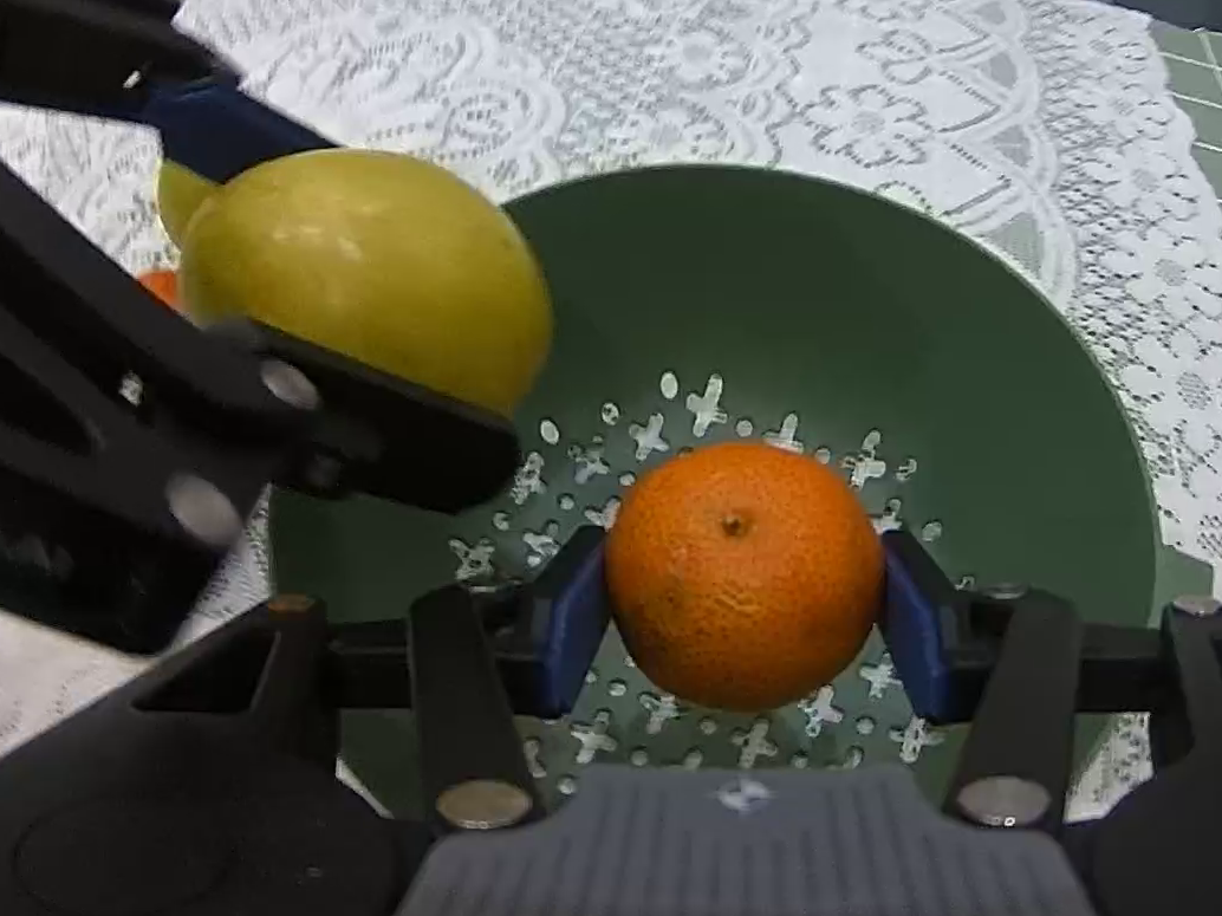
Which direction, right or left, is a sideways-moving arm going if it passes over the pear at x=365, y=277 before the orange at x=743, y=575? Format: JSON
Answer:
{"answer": "right"}
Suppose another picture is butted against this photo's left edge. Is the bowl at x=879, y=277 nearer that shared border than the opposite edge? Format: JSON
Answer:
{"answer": "no"}
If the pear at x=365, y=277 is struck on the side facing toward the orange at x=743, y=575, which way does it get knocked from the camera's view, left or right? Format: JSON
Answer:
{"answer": "left"}
